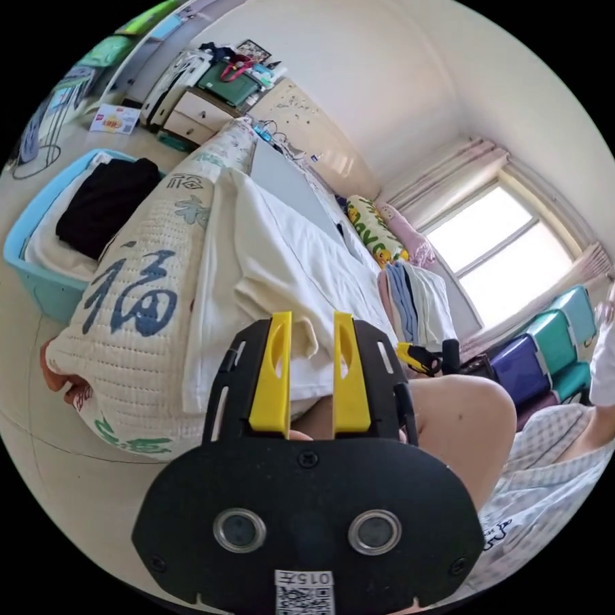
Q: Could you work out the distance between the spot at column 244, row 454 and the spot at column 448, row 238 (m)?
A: 2.673 m.
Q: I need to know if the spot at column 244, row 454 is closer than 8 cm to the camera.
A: Yes.
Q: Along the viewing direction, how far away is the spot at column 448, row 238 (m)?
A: 1.862 m.
